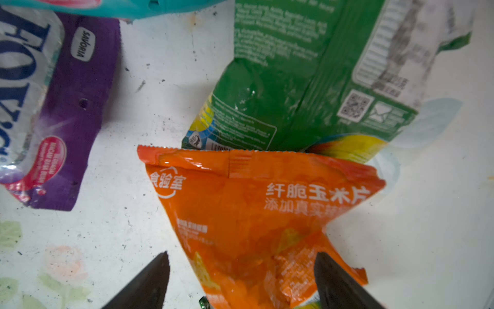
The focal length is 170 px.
From the camera's viewpoint, should the orange snack packet at (251,205) be moved right or left to close the sideways gap to the purple packet at (50,114)?
Answer: left
Which is horizontally closer to the left edge of the image, the orange snack packet at (251,205) or the purple packet at (50,114)?
Answer: the purple packet
